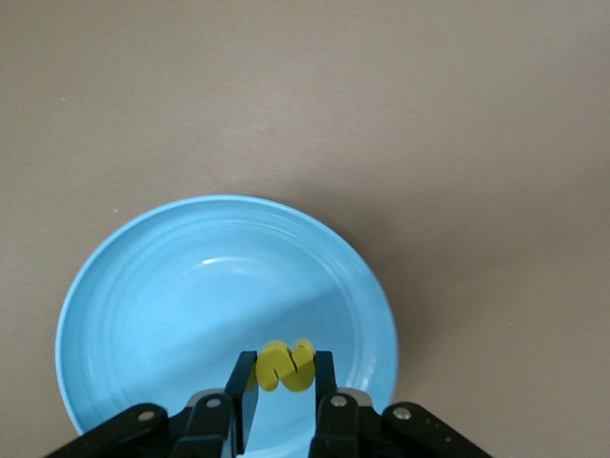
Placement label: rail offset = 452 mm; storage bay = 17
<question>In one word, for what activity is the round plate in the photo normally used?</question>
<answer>Dining</answer>
<question>How far away does the blue plate at (114, 315) sit from the point where this was shot (centimeters)? Digits only.</question>
<answer>22.5</answer>
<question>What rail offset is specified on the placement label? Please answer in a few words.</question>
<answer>452 mm</answer>
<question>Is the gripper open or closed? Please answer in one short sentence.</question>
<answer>The gripper is closed, with yellow pieces between its jaws.</answer>
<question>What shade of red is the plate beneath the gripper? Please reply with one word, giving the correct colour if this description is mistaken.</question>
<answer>Blue</answer>
